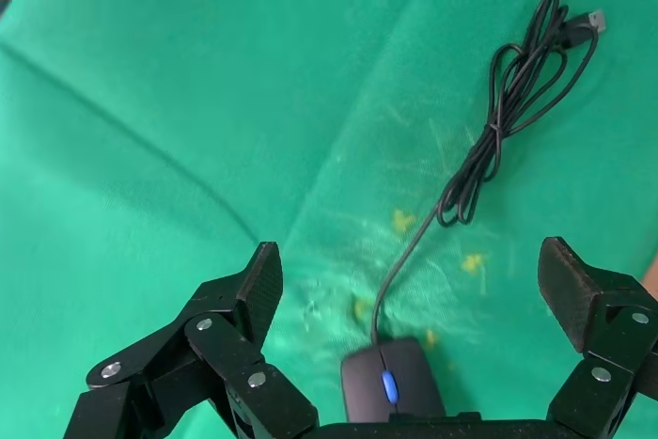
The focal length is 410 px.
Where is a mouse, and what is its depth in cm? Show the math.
Position in the image: (392, 380)
Endpoints: (343, 384), (432, 376)
Span in the image = √((432 − 343)² + (384 − 376)²) = 89 px
Physical span ≈ 5.5 cm
Depth = focal length × physical span ÷ span in the image = 410 × 5.5 ÷ 89 = 25.3 cm
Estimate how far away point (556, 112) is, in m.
0.254
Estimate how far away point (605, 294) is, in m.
0.111
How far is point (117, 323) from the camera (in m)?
0.214
